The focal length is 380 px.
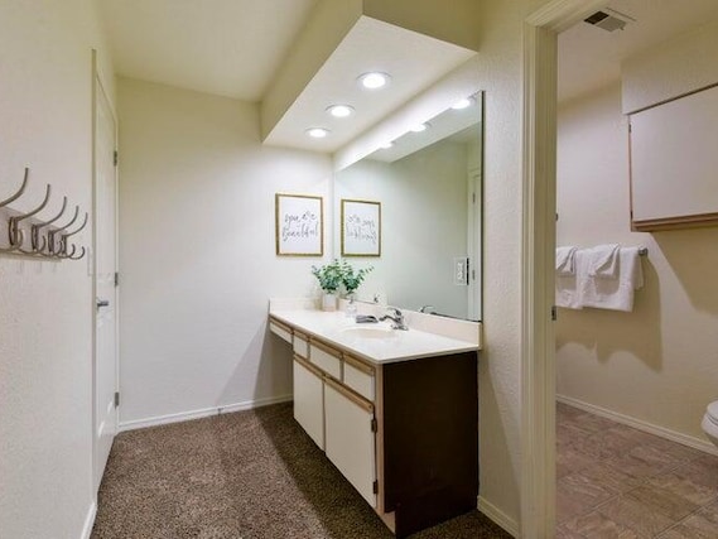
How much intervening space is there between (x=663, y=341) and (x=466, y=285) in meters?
1.62

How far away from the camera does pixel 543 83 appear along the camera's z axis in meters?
1.57

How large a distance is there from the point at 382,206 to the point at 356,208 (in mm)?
307

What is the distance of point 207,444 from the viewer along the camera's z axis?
249 cm

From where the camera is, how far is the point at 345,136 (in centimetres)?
300

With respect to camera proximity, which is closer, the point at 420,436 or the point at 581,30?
the point at 420,436

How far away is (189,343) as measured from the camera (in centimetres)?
291

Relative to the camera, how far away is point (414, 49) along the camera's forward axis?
1.80 metres

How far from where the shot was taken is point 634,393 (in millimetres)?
2714

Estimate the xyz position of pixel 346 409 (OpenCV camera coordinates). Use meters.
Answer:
(-0.06, 0.68, 1.84)

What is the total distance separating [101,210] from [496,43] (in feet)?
7.24

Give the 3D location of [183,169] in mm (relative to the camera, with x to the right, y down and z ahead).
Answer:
(-1333, -757, 2879)

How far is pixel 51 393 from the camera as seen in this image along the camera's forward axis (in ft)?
3.82

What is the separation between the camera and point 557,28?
1.55 meters

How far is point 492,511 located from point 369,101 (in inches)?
90.2

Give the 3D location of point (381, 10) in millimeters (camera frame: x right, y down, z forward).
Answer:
(94, -1079, 1590)

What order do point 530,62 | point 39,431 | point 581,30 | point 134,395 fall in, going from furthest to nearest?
point 134,395 > point 581,30 > point 530,62 > point 39,431

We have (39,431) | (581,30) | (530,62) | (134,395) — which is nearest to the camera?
(39,431)

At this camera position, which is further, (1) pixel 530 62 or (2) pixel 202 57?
(2) pixel 202 57

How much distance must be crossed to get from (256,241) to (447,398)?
2.04 meters

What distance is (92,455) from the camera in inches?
68.9

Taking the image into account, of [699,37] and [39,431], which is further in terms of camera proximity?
[699,37]

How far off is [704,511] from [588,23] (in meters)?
2.57
